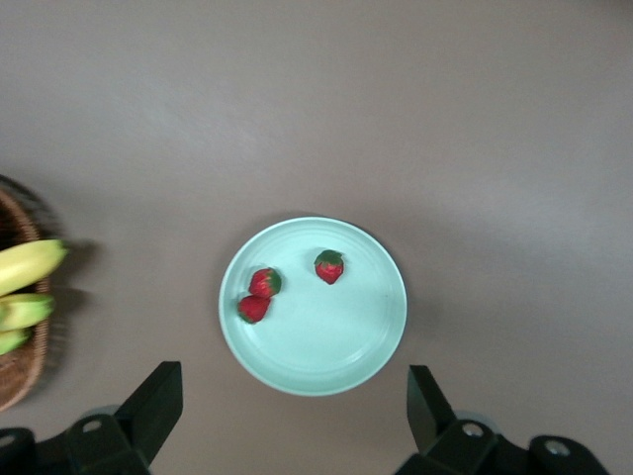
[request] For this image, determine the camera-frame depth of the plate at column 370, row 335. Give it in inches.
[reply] 16.8 inches
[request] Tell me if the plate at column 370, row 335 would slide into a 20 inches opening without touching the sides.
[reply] yes
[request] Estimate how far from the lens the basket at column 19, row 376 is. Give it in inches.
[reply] 16.8 inches
